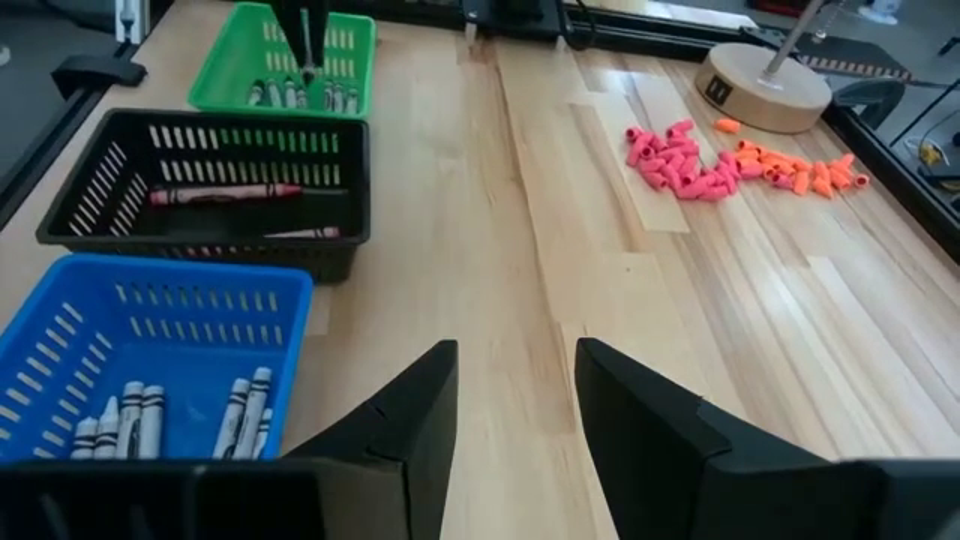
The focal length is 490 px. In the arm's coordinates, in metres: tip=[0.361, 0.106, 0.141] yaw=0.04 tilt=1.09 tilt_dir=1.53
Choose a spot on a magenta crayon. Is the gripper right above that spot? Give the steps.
Magenta crayon: at (225, 194)
Where the gripper would land: (449, 532)
Error right in the image ≈ -0.158 m
Error up in the image ≈ 0.193 m
Image right, in the arm's axes = (cos(yaw), sin(yaw)) = (cos(0.04), sin(0.04)) = (0.999, 0.040)
Image up, in the arm's axes = (-sin(yaw), cos(yaw)) = (-0.040, 0.999)
Move = error right × image right + error up × image up = -0.158 × (0.999, 0.040) + 0.193 × (-0.040, 0.999) = (-0.166, 0.186) m
New position = tip + move = (0.361, 0.106) + (-0.166, 0.186) = (0.195, 0.292) m
Length of the move = √((-0.166)² + 0.186²) = 0.249 m
Lined up (within 0.02 m)? 0.249 ≥ 0.02, so no
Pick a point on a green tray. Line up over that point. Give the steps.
Green tray: at (251, 54)
Where the gripper would land: (449, 532)
Error right in the image ≈ -0.185 m
Error up in the image ≈ 0.347 m
Image right, in the arm's axes = (cos(yaw), sin(yaw)) = (cos(0.04), sin(0.04)) = (0.999, 0.040)
Image up, in the arm's axes = (-sin(yaw), cos(yaw)) = (-0.040, 0.999)
Move = error right × image right + error up × image up = -0.185 × (0.999, 0.040) + 0.347 × (-0.040, 0.999) = (-0.199, 0.339) m
New position = tip + move = (0.361, 0.106) + (-0.199, 0.339) = (0.162, 0.445) m
Length of the move = √((-0.199)² + 0.339²) = 0.393 m
Lined up to begin with (within 0.02 m)? 0.393 ≥ 0.02, so no
